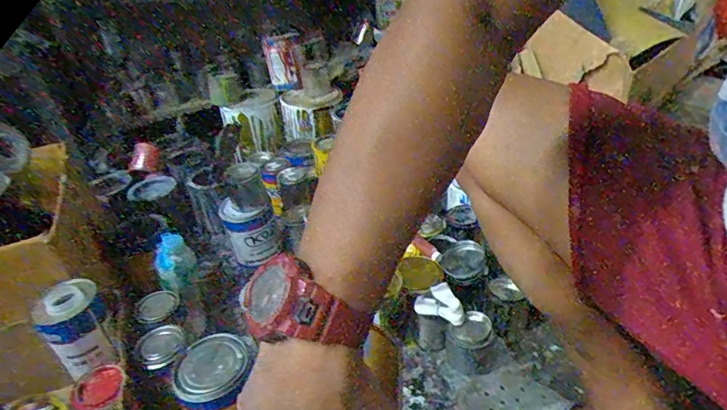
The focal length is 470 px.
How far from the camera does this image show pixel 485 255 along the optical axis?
796mm

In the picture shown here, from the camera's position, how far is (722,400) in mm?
349

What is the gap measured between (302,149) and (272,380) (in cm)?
90.9

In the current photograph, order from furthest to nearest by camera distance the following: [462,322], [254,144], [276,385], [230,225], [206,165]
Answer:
1. [254,144]
2. [206,165]
3. [230,225]
4. [462,322]
5. [276,385]

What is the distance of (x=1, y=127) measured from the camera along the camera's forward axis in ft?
2.407

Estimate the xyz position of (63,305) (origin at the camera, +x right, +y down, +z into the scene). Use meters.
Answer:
(-0.397, 0.133, 0.616)

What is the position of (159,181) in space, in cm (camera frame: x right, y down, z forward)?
(-46.6, -5.3, 106.5)

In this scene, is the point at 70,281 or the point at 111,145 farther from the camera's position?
the point at 111,145

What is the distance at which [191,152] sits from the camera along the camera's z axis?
4.018ft

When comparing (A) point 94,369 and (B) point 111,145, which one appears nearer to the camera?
(A) point 94,369

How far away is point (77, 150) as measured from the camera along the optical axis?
0.995 meters

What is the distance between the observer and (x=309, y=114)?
117.5cm

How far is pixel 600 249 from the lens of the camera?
1.425 feet

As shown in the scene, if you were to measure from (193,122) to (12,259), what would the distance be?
0.611m

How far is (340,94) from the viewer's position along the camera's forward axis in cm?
124.3

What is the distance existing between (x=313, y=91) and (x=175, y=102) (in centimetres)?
34.8

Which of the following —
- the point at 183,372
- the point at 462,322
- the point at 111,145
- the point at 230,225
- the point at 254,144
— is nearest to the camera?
the point at 183,372

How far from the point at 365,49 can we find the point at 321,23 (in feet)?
0.497

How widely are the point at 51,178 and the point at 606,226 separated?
902mm

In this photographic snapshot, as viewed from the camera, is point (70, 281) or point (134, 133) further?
point (134, 133)

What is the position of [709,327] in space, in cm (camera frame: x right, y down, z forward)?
(26.3, 9.3, 35.4)

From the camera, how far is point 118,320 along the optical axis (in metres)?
0.649

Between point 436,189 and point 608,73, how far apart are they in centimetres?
81.8
